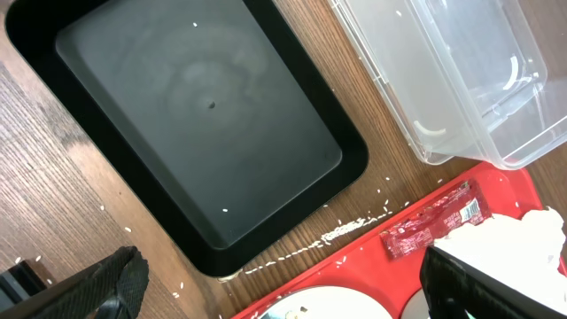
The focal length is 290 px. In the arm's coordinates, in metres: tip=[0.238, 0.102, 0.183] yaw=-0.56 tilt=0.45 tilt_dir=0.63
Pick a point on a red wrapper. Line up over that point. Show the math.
Red wrapper: pixel (459, 207)
Spot straight below the gripper: (248, 185)
Error right in the image ~ 0.233 m
Error up in the image ~ -0.027 m
Image right, in the arm's axes = (cos(yaw), sin(yaw)) = (cos(-0.56), sin(-0.56)) = (0.847, -0.531)
Image up, in the arm's axes = (-sin(yaw), cos(yaw)) = (0.531, 0.847)
Move = error right * image right + error up * image up = 0.233 * (0.847, -0.531) + (-0.027) * (0.531, 0.847) = (0.183, -0.147) m
Goal = tip + move = (0.238, 0.102) + (0.183, -0.147) = (0.421, -0.045) m
Length of the move = sqrt(0.183**2 + (-0.147)**2) = 0.235 m
Lined up before moving (within 0.02 m)? 0.235 >= 0.02, so no
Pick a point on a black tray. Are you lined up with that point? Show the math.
Black tray: pixel (186, 81)
Spot straight below the gripper: (248, 185)
Error right in the image ~ -0.060 m
Error up in the image ~ 0.102 m
Image right, in the arm's axes = (cos(yaw), sin(yaw)) = (cos(-0.56), sin(-0.56)) = (0.847, -0.531)
Image up, in the arm's axes = (-sin(yaw), cos(yaw)) = (0.531, 0.847)
Move = error right * image right + error up * image up = -0.060 * (0.847, -0.531) + 0.102 * (0.531, 0.847) = (0.003, 0.118) m
Goal = tip + move = (0.238, 0.102) + (0.003, 0.118) = (0.241, 0.220) m
Length of the move = sqrt(0.003**2 + 0.118**2) = 0.118 m
Lined up (within 0.02 m)? 0.118 >= 0.02, so no
